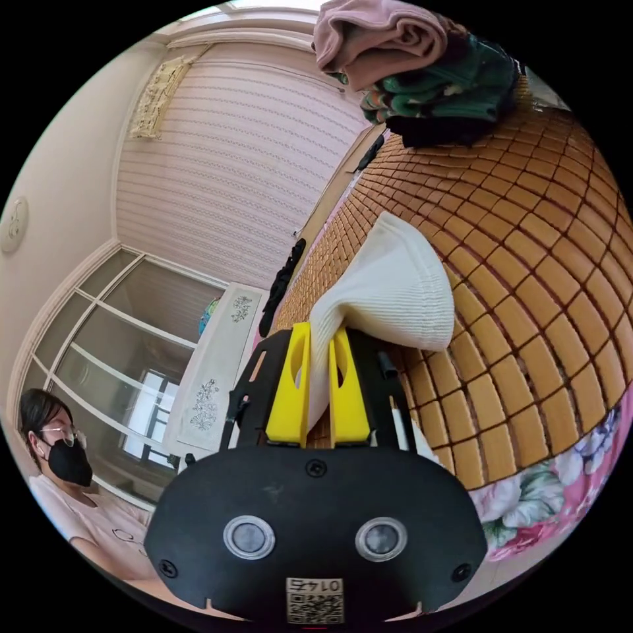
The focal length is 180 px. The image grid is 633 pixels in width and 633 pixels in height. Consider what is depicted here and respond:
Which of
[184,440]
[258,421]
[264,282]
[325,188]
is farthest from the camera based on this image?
[264,282]

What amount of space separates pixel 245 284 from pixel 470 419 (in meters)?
2.080

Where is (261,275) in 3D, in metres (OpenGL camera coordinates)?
(-0.586, 0.487, -1.826)

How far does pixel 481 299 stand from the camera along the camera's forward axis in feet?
0.345

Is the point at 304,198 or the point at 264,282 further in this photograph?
the point at 264,282

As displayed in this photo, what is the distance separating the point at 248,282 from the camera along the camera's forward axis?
1.878 m

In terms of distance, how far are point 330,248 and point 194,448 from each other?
1.366 metres

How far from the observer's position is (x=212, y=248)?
1.577 meters

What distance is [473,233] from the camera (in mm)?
120

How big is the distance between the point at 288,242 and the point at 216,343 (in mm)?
1082

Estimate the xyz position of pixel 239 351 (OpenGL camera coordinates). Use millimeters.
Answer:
(-646, -236, -1435)

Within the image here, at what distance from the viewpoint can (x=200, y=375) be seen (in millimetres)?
1177

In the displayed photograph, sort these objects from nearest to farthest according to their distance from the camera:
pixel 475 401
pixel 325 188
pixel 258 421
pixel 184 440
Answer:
pixel 258 421 < pixel 475 401 < pixel 184 440 < pixel 325 188

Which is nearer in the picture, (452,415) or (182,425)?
(452,415)

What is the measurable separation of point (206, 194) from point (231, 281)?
0.939 metres

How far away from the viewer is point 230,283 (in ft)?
6.030

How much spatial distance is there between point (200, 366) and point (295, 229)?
1365mm

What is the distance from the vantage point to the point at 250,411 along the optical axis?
0.065m

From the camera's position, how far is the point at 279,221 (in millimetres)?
1427

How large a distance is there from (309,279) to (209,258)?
1596mm

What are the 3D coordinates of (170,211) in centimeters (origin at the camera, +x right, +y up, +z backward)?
(-140.9, 106.5, -123.2)

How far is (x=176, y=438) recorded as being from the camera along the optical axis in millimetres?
848
